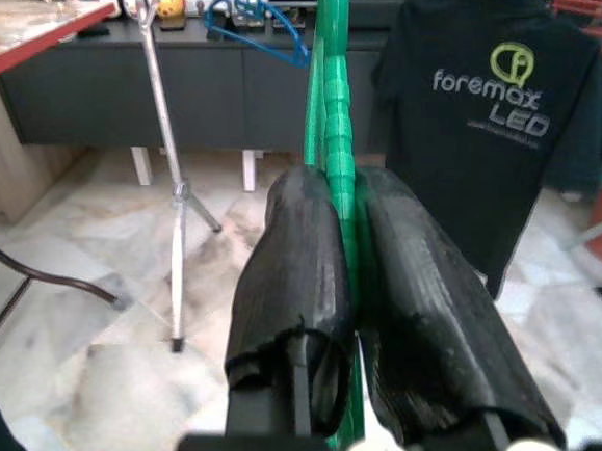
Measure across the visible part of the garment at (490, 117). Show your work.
True span ~ 44.1 cm
Edge pixels: (395, 28), (567, 189)
Span in the image = sqrt((567 - 395)**2 + (189 - 28)**2) = 236 px
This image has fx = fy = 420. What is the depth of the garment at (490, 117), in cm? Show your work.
Depth = focal length * true span / span in the image = 420 * 44.1 / 236 = 78.5 cm
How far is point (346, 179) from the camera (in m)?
0.084
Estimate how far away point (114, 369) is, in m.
0.947
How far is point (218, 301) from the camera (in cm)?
110.7
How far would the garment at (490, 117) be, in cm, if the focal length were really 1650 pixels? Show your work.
Depth = focal length * true span / span in the image = 1650 * 44.1 / 236 = 308.3 cm
